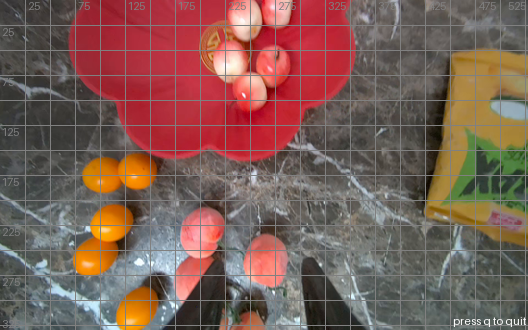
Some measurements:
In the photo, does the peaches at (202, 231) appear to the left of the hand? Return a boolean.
true
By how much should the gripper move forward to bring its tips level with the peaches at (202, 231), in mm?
58 millimeters.
